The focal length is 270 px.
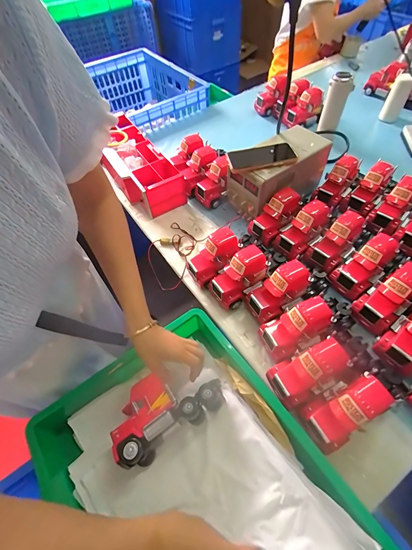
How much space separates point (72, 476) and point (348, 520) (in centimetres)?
43.4

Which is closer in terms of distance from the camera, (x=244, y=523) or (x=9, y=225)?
(x=9, y=225)

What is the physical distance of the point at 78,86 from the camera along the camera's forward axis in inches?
10.58

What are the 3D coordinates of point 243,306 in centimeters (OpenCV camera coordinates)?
(8.6, 7.0, 60.7)

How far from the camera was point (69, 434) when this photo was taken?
0.49 meters

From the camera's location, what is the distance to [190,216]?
0.79 m

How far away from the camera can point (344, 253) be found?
653 mm

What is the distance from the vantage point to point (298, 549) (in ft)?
1.26

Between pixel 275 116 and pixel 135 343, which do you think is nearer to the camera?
pixel 135 343

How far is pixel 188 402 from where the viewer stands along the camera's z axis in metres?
0.45

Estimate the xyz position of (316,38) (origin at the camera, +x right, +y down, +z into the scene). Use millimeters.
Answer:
(581, -1244, 1410)

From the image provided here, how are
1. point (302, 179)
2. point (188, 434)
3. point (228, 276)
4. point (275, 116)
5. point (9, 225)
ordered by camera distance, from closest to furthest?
1. point (9, 225)
2. point (188, 434)
3. point (228, 276)
4. point (302, 179)
5. point (275, 116)

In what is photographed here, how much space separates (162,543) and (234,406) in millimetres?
212

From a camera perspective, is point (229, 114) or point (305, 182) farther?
point (229, 114)

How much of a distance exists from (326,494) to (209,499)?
18.0 centimetres

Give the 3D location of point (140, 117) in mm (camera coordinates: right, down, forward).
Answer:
(-263, -631, 1074)

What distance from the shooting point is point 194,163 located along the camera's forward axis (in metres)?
0.79

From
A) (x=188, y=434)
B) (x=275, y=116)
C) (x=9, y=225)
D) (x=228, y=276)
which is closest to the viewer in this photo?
(x=9, y=225)

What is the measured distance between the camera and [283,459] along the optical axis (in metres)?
0.44

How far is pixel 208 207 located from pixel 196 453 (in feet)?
1.99

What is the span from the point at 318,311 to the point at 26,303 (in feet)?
1.44

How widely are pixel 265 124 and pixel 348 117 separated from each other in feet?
1.05

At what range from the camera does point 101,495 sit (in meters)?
0.44
